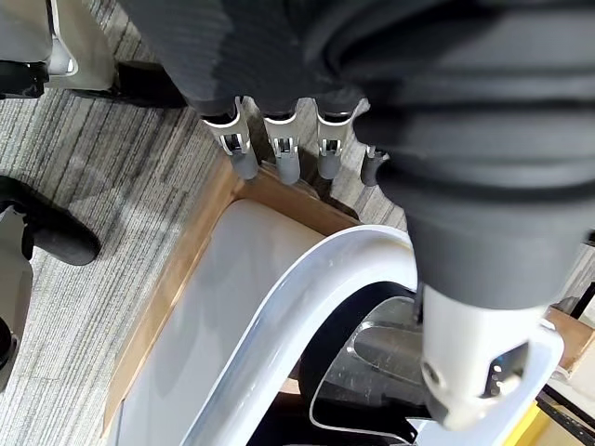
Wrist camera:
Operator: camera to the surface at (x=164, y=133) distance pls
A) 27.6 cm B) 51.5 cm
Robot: B
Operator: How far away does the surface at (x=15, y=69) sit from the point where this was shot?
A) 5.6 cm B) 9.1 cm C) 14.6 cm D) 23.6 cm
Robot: D
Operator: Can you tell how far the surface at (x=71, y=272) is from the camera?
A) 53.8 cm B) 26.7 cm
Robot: A
